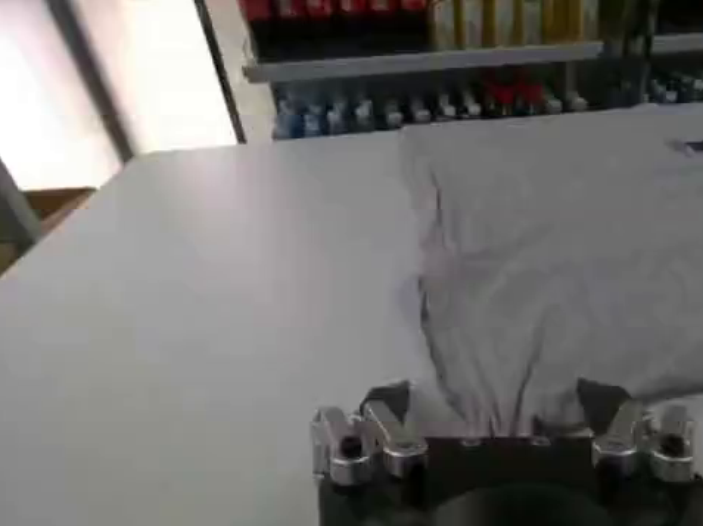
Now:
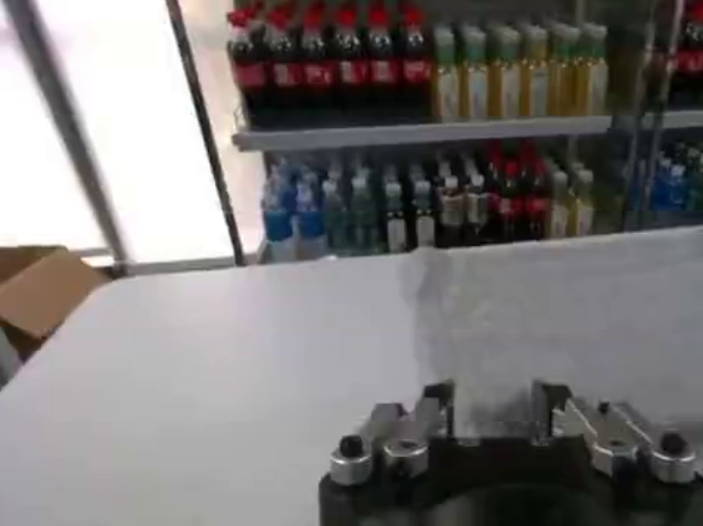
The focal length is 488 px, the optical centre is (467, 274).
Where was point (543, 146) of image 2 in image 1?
[539, 75]
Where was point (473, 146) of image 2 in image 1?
[470, 76]
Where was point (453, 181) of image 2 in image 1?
[451, 110]
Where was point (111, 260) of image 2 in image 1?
hidden
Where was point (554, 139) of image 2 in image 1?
[551, 67]
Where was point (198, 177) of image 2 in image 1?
[213, 119]
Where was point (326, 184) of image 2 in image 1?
[331, 114]
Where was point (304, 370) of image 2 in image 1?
[299, 199]
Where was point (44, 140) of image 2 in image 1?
[69, 85]
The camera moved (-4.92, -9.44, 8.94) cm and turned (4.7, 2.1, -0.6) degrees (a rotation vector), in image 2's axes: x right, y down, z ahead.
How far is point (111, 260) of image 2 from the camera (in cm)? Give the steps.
Same point in image 1: hidden, so can't triangulate
Depth ≈ 177.2 cm
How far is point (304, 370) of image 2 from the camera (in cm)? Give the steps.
Same point in image 1: (299, 199)
Lens distortion: small
Without the rotation = (299, 199) rotated by (-4.7, -2.1, 0.6) degrees = (281, 237)
Parallax in y = 237 − 370 = -133 px
Pixels from centre = 237 − 274 = -37 px
Depth = (focal length × move down − pixels from centre × move ahead) ÷ parallax = (488 × (-9.44) − (-37) × 8.94) ÷ (-133) = (-4606.72 − (-330.78)) ÷ (-133) = -4275.94 ÷ (-133) = 32.1 cm
